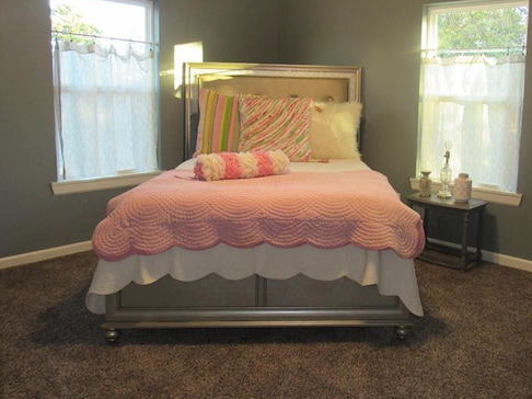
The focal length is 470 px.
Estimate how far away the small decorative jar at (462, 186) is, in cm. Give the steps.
Edge pixels: (463, 172), (461, 203)
Real size ≈ 22.2 cm
Size in the image = √((463 - 461)² + (203 - 172)²) = 31 px
Distance from the camera = focal length · real size / size in the image = 470 · 22.2 / 31 = 336.6 cm
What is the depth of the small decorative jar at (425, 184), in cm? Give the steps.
Edge pixels: (425, 170), (425, 197)
Real size ≈ 20.3 cm
Size in the image = 197 - 170 = 27 px
Distance from the camera = focal length · real size / size in the image = 470 · 20.3 / 27 = 353.4 cm
